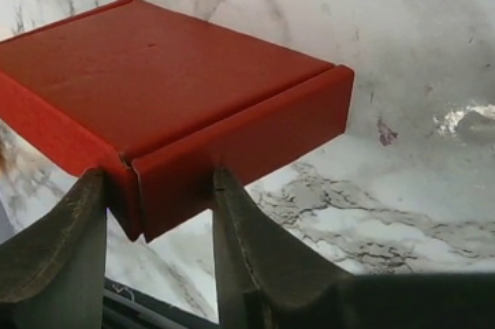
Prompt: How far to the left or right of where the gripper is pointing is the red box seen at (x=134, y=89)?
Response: 0.9 cm to the left

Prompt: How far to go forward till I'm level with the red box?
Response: roughly 3.1 cm

